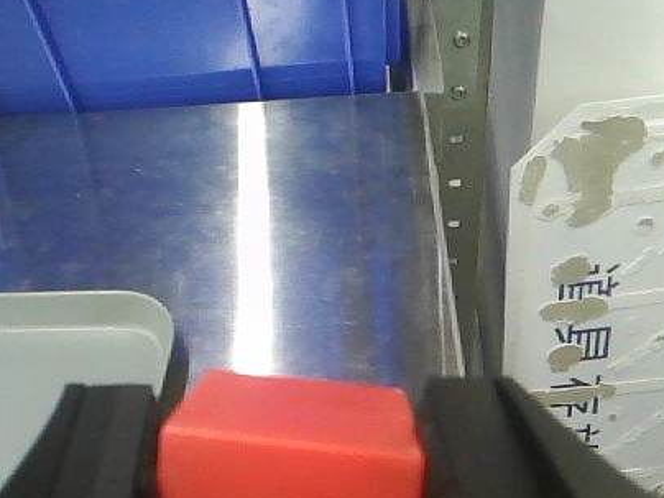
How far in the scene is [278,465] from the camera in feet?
0.335

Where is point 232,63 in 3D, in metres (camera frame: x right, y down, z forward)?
(-0.065, -0.122, 0.530)

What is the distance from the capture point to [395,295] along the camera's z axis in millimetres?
398

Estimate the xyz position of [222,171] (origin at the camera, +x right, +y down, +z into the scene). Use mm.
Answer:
(-66, -46, 487)

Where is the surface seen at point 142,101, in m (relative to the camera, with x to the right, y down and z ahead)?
(-0.130, -0.102, 0.553)

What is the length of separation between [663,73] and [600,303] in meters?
0.281

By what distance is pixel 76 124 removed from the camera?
543mm

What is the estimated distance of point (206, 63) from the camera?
0.530 metres

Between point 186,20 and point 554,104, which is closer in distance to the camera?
point 186,20

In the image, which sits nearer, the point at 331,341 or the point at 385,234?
the point at 331,341

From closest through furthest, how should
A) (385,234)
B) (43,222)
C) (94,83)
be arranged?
(385,234)
(43,222)
(94,83)

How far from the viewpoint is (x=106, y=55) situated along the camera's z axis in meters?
0.526

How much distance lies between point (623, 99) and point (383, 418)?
2.407 feet

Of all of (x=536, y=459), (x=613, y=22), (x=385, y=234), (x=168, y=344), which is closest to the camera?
(x=536, y=459)

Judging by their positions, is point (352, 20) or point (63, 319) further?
point (352, 20)

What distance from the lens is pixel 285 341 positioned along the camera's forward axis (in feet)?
1.249

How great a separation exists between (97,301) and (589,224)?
2.004 feet

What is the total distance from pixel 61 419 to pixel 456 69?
63.2 centimetres

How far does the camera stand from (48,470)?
3.68 inches

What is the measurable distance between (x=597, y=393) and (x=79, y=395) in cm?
100.0

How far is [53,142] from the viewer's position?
53.3 centimetres

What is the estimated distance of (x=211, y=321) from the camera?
15.54 inches

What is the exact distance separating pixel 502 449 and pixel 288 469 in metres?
0.026
